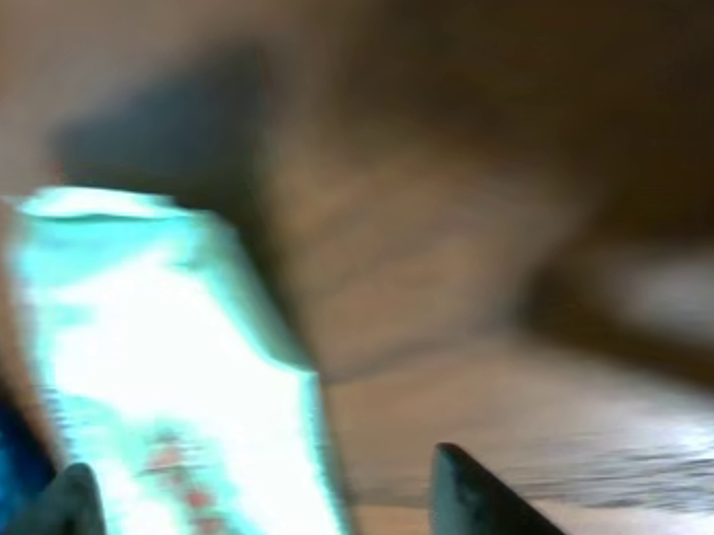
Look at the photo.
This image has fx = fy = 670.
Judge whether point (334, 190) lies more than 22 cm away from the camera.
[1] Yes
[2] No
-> 2
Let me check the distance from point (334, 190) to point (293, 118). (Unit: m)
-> 0.016 m.
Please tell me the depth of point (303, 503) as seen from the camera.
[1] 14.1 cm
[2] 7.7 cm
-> 1
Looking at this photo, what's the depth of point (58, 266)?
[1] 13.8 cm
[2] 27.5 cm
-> 1
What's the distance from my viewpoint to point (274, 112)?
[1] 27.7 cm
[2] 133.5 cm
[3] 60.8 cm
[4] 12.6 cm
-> 4
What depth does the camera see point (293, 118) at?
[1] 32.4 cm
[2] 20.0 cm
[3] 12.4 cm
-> 3
